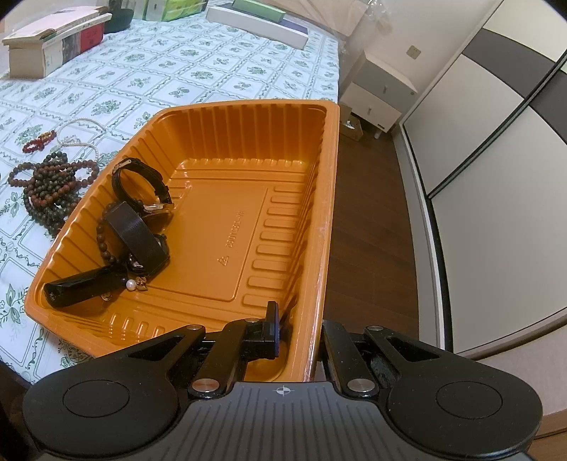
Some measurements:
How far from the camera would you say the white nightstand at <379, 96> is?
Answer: 143 cm
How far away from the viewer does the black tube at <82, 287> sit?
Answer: 16 cm
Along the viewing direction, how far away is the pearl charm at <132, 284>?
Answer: 19 cm
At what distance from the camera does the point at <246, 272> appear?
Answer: 20 cm
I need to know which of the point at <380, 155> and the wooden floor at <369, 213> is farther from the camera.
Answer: the point at <380, 155>
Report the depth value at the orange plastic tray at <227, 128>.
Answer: 27 cm
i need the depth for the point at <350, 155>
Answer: 148 cm
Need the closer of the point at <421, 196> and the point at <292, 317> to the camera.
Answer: the point at <292, 317>
